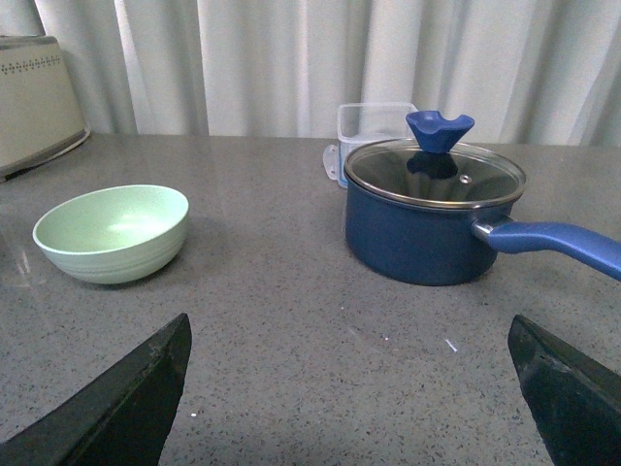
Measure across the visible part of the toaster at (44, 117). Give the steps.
Physical size ≈ 21.2 cm
Edges: (44, 36), (44, 161)
Size in the image = 161 − 36 = 125 px
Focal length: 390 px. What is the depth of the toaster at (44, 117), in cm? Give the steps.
Distance = focal length × physical size / size in the image = 390 × 21.2 / 125 = 66.1 cm
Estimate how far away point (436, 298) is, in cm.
34.9
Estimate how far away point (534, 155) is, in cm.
68.0
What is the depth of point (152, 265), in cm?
34.6
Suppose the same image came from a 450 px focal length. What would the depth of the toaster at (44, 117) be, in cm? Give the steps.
Distance = focal length × physical size / size in the image = 450 × 21.2 / 125 = 76.3 cm
